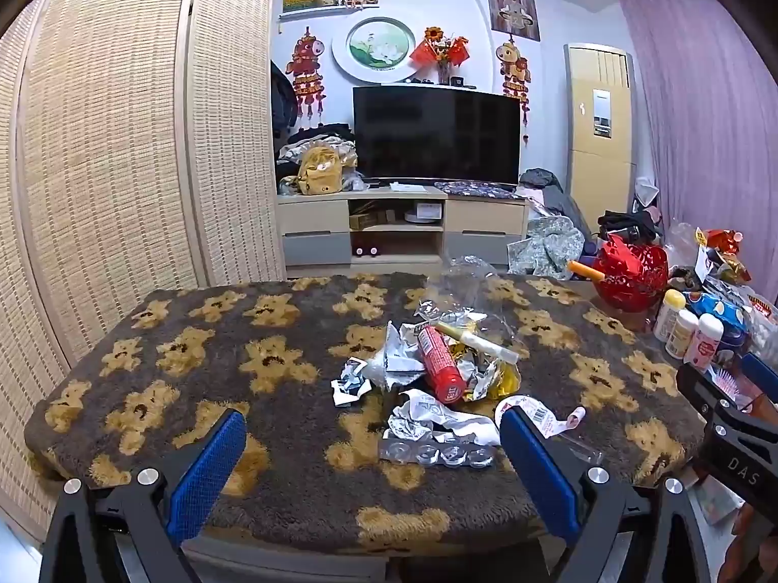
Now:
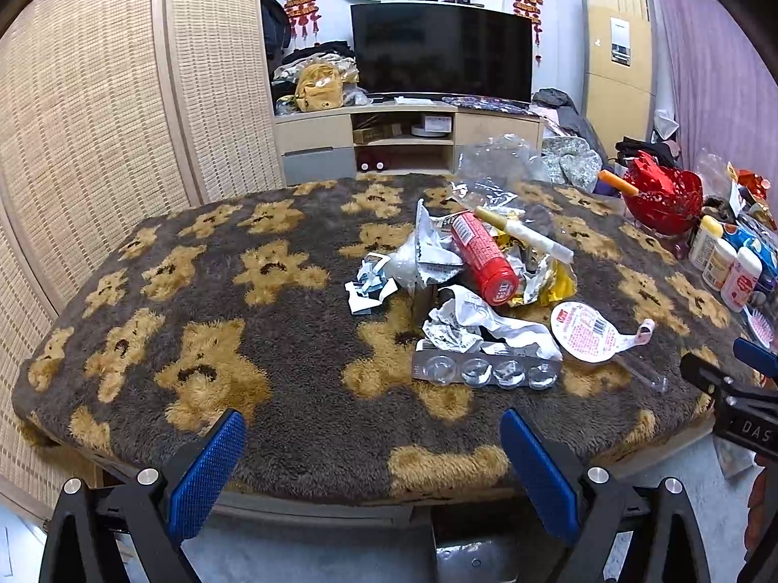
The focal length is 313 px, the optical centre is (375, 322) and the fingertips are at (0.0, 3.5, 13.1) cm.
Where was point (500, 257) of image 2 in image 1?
[451, 366]
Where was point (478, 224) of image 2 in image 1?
[438, 337]
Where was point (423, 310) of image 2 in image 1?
[390, 406]
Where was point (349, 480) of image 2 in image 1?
[327, 529]
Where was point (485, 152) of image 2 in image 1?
[449, 273]
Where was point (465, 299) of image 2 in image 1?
[420, 400]
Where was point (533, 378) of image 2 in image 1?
[473, 459]
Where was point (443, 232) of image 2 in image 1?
[411, 341]
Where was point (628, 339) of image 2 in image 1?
[562, 424]
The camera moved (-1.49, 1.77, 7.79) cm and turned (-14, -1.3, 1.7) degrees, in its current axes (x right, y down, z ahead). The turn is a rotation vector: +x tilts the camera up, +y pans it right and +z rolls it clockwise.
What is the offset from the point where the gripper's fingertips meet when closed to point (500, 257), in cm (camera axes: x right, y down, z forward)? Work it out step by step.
In image 1: (451, 366)
Lens distortion: too large to triangulate
Estimated depth ≈ 22.7 cm
Right of the camera ≈ 9.8 cm
Down from the camera ≈ -5.0 cm
Offset = (right, down, depth) - fingertips = (9.8, -5.0, 22.7) - (0.0, 3.5, 13.1) = (9.8, -8.5, 9.6) cm
Would the fingertips close on that exact spot? no
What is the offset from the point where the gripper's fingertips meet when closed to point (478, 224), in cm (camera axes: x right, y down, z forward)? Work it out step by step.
In image 1: (438, 337)
Lens distortion: too large to triangulate
Estimated depth ≈ 25.5 cm
Right of the camera ≈ 9.1 cm
Down from the camera ≈ -8.6 cm
Offset = (right, down, depth) - fingertips = (9.1, -8.6, 25.5) - (0.0, 3.5, 13.1) = (9.1, -12.1, 12.4) cm
Would the fingertips close on that exact spot? no
